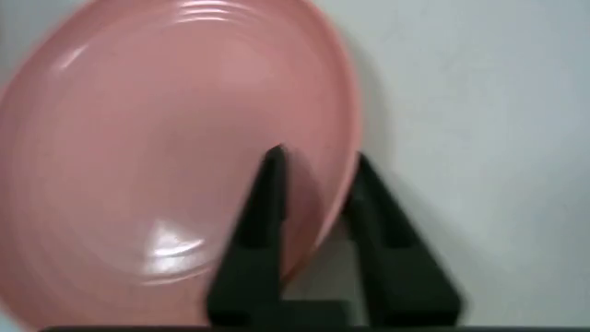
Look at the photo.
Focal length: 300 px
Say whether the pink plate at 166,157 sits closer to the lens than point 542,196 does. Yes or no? No
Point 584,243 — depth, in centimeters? ~10.1 centimeters
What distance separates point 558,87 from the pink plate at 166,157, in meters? ~0.176 meters
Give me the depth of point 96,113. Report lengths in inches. ~6.5 inches
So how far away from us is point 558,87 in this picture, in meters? ~0.118 meters
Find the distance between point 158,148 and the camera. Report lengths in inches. ~6.2 inches
